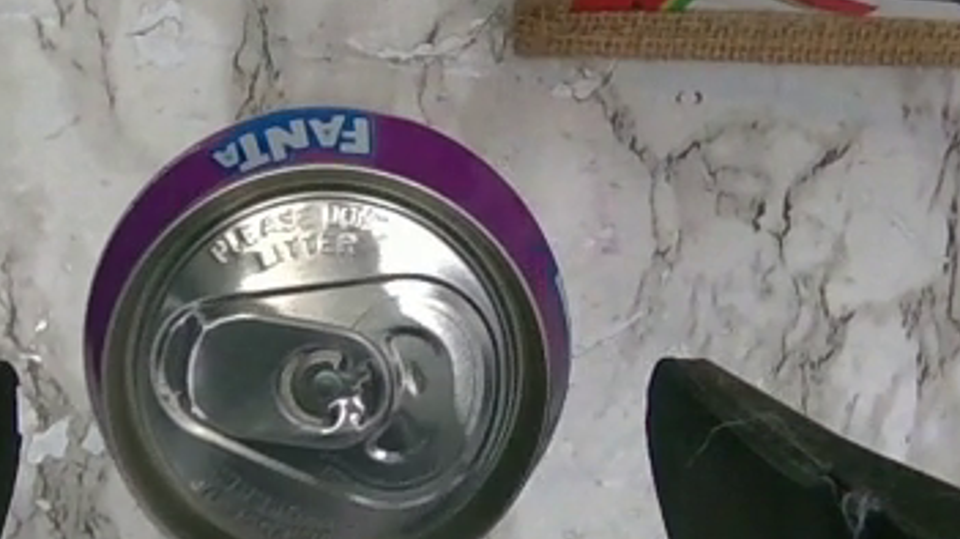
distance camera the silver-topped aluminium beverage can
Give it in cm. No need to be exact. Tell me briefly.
About 13cm.

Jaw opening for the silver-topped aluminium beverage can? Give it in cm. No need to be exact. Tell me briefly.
About 6cm across.

